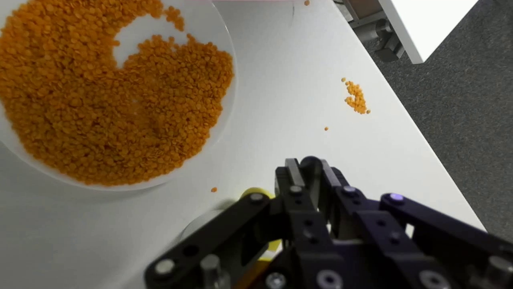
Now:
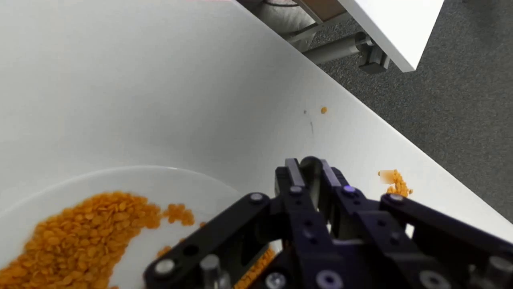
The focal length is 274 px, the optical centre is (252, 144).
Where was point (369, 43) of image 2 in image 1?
[388, 29]
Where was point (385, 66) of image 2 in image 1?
[398, 55]
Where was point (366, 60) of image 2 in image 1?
[383, 45]
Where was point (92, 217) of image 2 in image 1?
out of view
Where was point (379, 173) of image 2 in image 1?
[343, 80]
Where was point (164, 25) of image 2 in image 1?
out of view
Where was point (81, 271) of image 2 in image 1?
[101, 12]
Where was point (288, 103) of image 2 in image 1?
out of view
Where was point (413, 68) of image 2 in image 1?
[423, 61]
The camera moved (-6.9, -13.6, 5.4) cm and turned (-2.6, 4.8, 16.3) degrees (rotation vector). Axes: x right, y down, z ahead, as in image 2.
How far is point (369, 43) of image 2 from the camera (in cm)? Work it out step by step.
Same point in image 1: (388, 29)
Lens distortion: small
With the camera's turn undone = (388, 29) rotated by (2.6, -4.8, -16.3) degrees = (325, -12)
Parallax in y = -12 − 43 = -55 px
Pixels from centre = -12 − 144 = -156 px
Depth = (focal length × move down − pixels from centre × move ahead) ÷ parallax = (274 × (-13.6) − (-156) × 5.4) ÷ (-55) = (-3726.4 − (-842.4)) ÷ (-55) = -2884 ÷ (-55) = 52.4 cm
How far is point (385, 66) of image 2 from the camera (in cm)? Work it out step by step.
Same point in image 1: (398, 55)
Lens distortion: small
With the camera's turn undone = (398, 55) rotated by (2.6, -4.8, -16.3) degrees = (341, 11)
Parallax in y = 11 − 66 = -55 px
Pixels from centre = 11 − 144 = -133 px
Depth = (focal length × move down − pixels from centre × move ahead) ÷ parallax = (274 × (-13.6) − (-133) × 5.4) ÷ (-55) = (-3726.4 − (-718.2)) ÷ (-55) = -3008.2 ÷ (-55) = 54.7 cm
